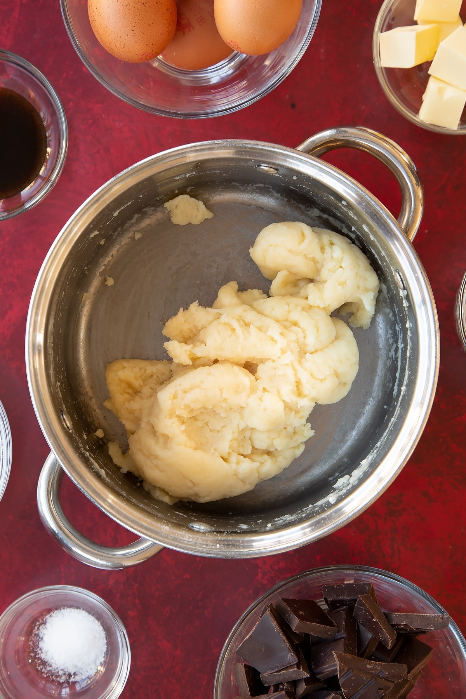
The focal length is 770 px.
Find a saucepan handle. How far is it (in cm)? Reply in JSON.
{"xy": [75, 536], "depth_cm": 39.5}
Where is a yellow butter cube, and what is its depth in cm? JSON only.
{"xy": [408, 45], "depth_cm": 40.6}
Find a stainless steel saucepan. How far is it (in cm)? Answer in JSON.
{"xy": [193, 275], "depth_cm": 43.8}
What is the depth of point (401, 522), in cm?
43.4
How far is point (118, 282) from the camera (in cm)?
43.8
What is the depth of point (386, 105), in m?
0.430
